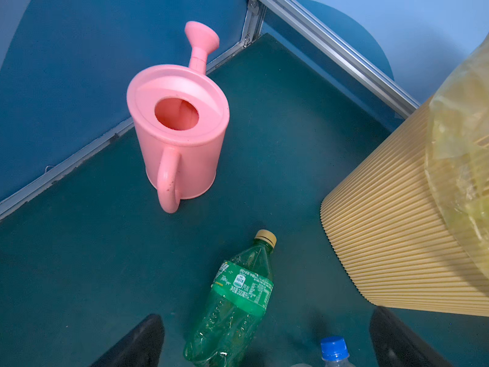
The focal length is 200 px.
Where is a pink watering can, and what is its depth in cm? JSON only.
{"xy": [180, 143], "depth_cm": 18.4}
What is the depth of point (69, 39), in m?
0.214
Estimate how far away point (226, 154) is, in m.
0.331
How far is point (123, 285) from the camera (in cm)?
22.4
